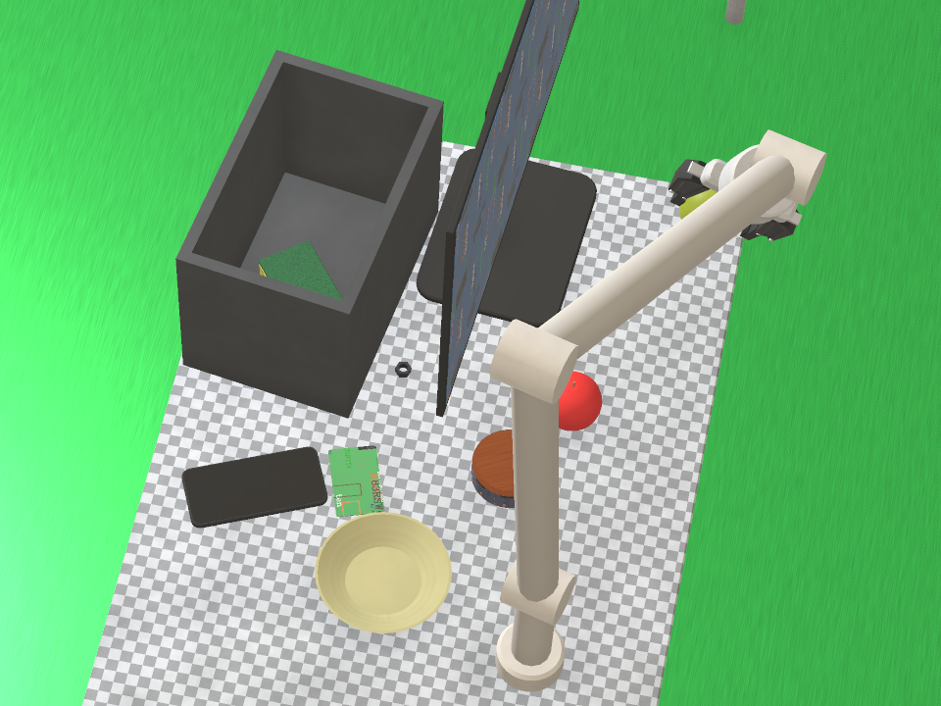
Operator: What's the distance from my viewpoint to the plate at (383, 573) in m? Return JSON.
Robot: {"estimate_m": 3.65}
Operator: Guess how far the phone at (254, 486) is from the lens. (Unit: m) Return JSON.
Robot: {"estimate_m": 3.70}
Operator: the depth at the surface at (896, 619) in m? Return JSON.
Robot: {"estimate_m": 4.65}
Operator: Looking at this photo, what's the depth of the monitor at (508, 204) in m? Return JSON.
Robot: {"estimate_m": 3.77}
Operator: What's the camera depth reading for the card at (356, 480) in m? Return JSON.
Robot: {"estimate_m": 3.71}
Operator: Range to the surface at (462, 307) in m? Return JSON.
Robot: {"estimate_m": 3.59}
Operator: Could you check if the surface at (831, 130) is closer to the camera than 8m? Return JSON.
Robot: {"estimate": true}
Operator: From the camera, how far is the surface at (682, 250) in m? Return JSON.
Robot: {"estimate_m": 3.09}
